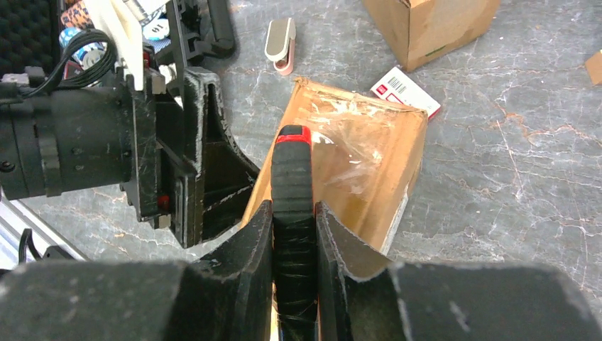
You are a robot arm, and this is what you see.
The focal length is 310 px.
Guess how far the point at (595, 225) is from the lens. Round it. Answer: 28 centimetres
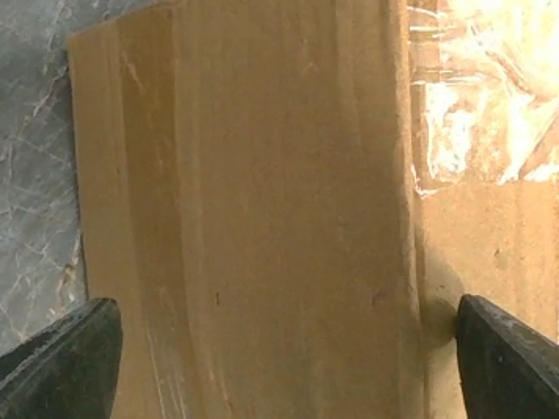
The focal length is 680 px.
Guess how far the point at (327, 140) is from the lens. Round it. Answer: 14 centimetres
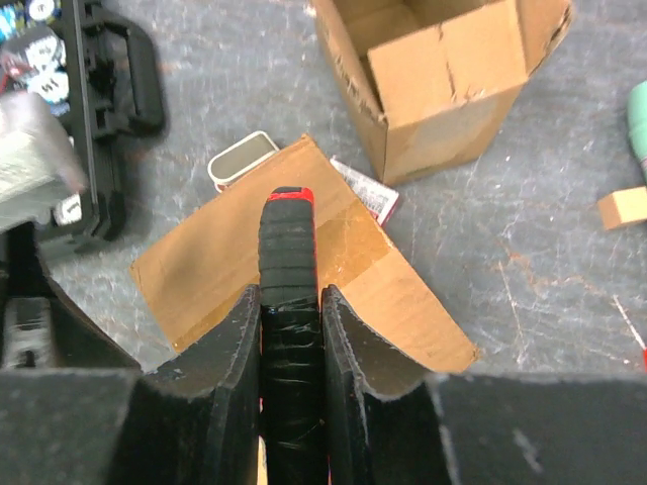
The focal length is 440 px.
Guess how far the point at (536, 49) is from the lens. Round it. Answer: 27 centimetres
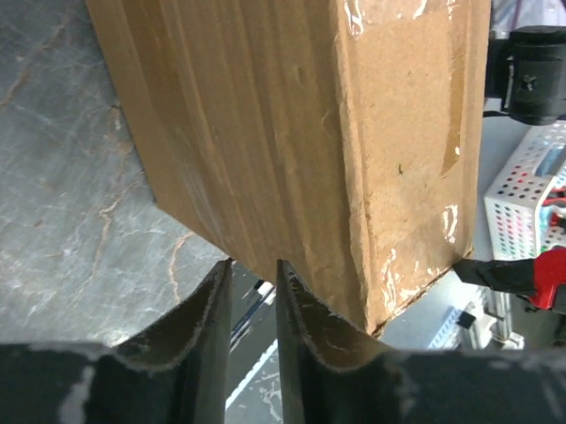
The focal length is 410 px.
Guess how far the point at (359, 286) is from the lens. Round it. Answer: 15 centimetres
